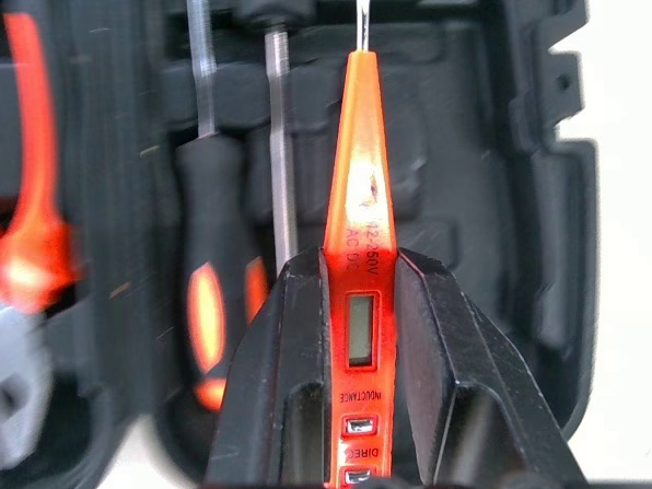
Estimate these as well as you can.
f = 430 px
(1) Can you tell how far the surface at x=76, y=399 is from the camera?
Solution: roughly 117 mm
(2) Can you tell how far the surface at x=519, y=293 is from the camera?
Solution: roughly 148 mm
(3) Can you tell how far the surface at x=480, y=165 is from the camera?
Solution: roughly 148 mm
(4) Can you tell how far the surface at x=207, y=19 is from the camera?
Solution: roughly 130 mm
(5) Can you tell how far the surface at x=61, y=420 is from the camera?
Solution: roughly 117 mm
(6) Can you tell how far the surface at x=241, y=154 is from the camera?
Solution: roughly 129 mm
